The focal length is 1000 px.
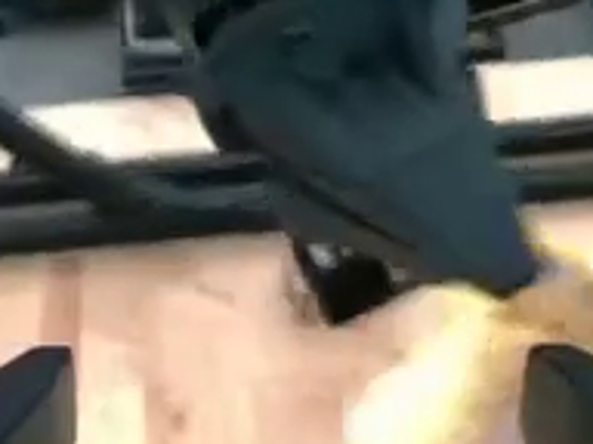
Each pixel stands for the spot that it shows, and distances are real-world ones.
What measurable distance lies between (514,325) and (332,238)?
0.048m

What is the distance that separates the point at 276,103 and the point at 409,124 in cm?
3.0

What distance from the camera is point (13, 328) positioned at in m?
0.580

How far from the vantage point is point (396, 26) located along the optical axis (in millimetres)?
228

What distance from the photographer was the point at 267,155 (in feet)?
0.738

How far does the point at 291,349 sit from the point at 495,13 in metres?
0.315

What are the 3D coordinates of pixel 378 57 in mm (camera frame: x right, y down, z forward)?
(18, -38, 229)

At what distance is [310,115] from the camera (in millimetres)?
222

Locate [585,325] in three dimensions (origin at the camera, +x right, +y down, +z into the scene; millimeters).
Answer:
(59, 21, 212)

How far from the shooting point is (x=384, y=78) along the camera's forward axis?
0.743ft

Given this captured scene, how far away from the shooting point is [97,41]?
2.571 m

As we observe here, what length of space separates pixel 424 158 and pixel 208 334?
378 mm

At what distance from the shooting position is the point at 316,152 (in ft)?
0.711

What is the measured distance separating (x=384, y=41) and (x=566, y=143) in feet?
1.621

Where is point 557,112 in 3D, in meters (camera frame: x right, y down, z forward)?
(0.184, -0.079, 0.734)

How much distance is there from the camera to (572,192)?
67.0cm

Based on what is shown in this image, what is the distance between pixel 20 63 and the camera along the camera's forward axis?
249.7 cm
